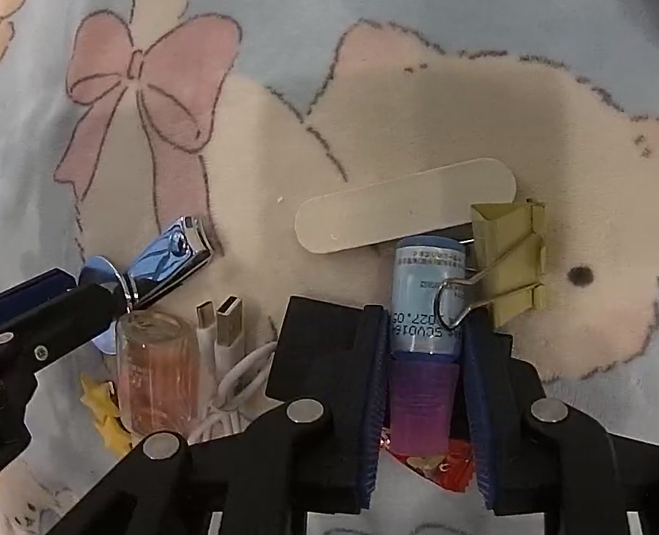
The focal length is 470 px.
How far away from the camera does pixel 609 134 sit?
0.112m

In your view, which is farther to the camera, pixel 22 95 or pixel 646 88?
pixel 22 95

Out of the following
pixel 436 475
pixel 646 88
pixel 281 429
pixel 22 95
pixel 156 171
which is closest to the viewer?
pixel 281 429

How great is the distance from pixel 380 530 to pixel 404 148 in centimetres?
13.4

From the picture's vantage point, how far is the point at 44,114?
178 mm

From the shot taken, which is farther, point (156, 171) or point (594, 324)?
point (156, 171)

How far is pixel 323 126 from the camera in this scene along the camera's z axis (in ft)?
0.456

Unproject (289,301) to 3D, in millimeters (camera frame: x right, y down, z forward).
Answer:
(-13, 11, 151)

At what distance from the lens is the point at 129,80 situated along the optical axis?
0.528 feet

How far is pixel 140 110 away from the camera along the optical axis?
0.525 feet

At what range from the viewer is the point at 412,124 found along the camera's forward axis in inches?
5.13

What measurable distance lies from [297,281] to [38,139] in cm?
14.2

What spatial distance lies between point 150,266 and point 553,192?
0.437 feet

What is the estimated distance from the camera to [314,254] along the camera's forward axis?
0.477 feet

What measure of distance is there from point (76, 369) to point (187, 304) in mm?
79

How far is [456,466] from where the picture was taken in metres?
0.131

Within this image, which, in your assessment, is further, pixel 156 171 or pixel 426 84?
pixel 156 171

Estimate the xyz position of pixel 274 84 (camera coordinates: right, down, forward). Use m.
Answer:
(-0.019, -0.058, 0.142)

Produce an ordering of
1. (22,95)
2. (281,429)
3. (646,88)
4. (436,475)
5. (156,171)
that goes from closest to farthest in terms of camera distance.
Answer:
(281,429) < (646,88) < (436,475) < (156,171) < (22,95)

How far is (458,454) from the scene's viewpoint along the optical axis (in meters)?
0.128

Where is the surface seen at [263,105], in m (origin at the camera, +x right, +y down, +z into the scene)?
(-0.023, -0.051, 0.144)

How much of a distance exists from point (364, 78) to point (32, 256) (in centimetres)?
17.2

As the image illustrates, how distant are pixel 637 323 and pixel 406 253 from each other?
2.88 inches
